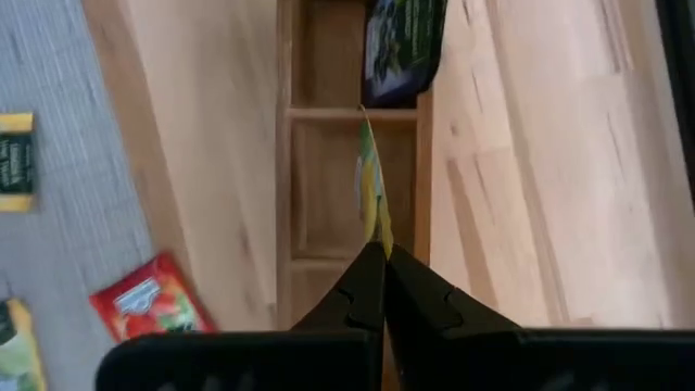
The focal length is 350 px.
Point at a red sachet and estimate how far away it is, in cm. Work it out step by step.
Position in the image: (148, 304)
Opposite edges: (113, 336), (189, 291)
Apparent span = sqrt((189 - 113)^2 + (336 - 291)^2) = 88 px
Real span: about 6.2 cm
Distance = focal length * real span / apparent span = 350 * 6.2 / 88 = 24.7 cm
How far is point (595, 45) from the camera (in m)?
0.21
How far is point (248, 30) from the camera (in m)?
0.23
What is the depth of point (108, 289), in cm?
23.7
